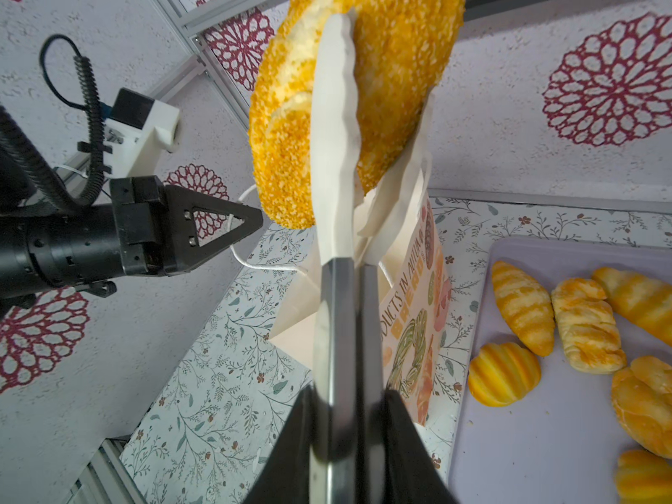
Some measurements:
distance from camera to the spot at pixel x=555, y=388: 35.1 cm
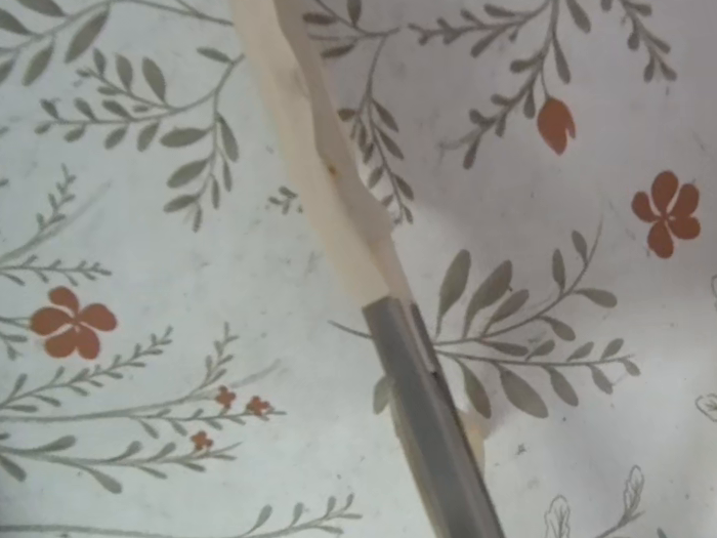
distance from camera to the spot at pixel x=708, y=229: 14.6 cm
